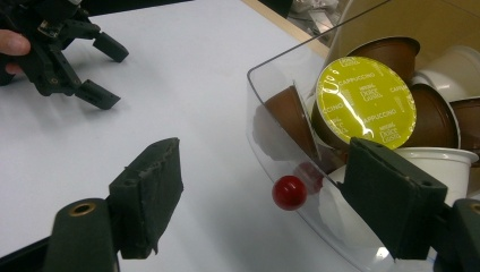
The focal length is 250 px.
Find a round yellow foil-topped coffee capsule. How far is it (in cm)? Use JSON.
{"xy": [366, 104], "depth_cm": 11.4}
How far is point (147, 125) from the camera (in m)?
0.283
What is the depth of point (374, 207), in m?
0.078
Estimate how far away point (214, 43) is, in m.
0.410
